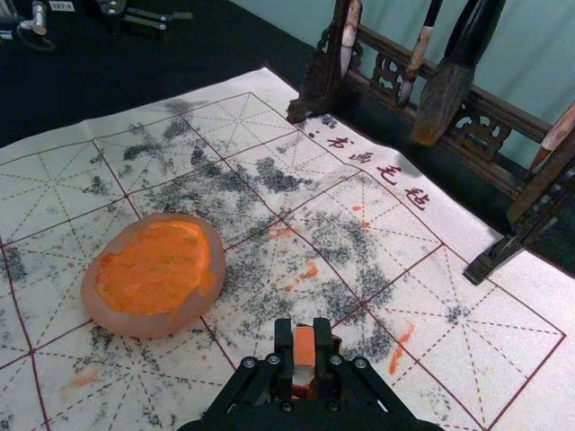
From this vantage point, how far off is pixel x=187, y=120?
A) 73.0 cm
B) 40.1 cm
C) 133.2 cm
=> B
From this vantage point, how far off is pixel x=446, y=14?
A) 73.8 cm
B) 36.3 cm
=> B
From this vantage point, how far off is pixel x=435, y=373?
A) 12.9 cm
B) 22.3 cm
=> B
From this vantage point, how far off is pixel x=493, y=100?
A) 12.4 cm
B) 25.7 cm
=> B
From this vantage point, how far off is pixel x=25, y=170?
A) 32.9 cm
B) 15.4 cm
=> A
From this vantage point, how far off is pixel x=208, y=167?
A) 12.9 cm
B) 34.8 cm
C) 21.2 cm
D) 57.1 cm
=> B
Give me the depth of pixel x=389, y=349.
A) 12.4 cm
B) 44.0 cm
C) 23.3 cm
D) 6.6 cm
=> C
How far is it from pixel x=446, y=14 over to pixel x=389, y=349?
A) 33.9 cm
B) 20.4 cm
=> A
